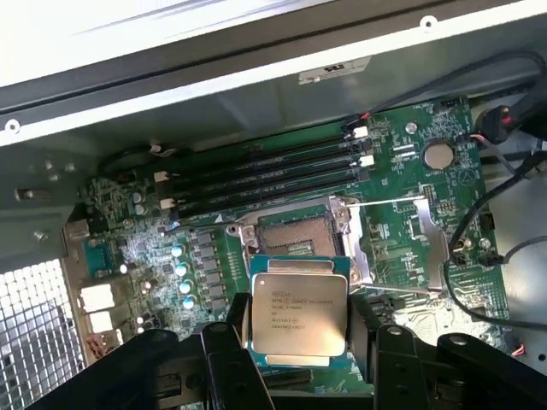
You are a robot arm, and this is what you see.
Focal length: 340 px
How far away from the viewer does the cpu @ column 299, row 312 sit?
[1] 13.9 cm
[2] 9.6 cm
[3] 6.6 cm
1

How far away from the viewer does the spot at pixel column 98, row 341 sit?
[1] 6.3 cm
[2] 25.3 cm
[3] 12.6 cm
[4] 50.8 cm
2

How far away from the viewer does the spot at pixel column 293, row 205 sit?
[1] 5.9 cm
[2] 15.8 cm
[3] 25.8 cm
[4] 9.6 cm
3

How far away from the viewer does the spot at pixel column 306, row 67 sit?
[1] 6.4 cm
[2] 10.4 cm
[3] 28.1 cm
[4] 17.1 cm
2

How far away from the viewer does the spot at pixel column 169, row 38 sit?
[1] 10.5 cm
[2] 6.9 cm
[3] 4.6 cm
1

